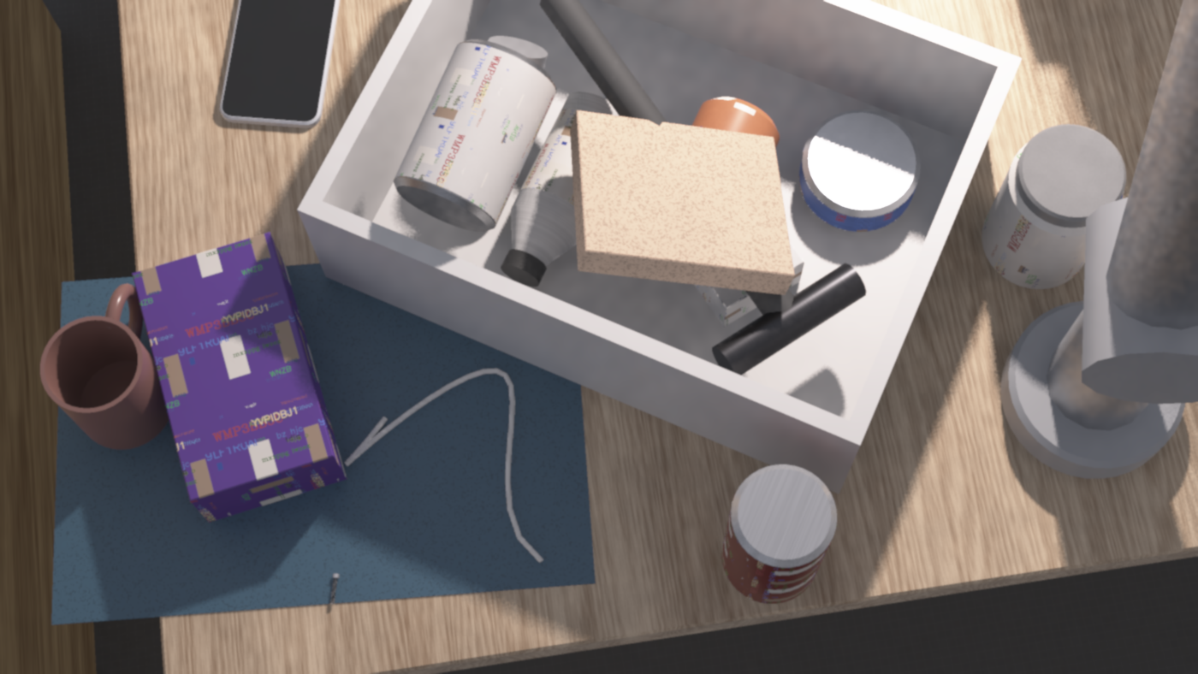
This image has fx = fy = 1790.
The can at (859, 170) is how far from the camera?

I'd say 128 cm.

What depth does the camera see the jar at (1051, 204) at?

Approximately 118 cm.

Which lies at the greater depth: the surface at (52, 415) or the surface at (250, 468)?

The surface at (52, 415), I'd say.

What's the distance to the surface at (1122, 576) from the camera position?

187 cm.

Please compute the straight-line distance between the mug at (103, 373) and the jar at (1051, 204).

67 cm

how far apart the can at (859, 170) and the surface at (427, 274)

The distance is about 32 cm.

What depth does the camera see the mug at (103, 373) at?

That's 127 cm.

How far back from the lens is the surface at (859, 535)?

The depth is 123 cm.

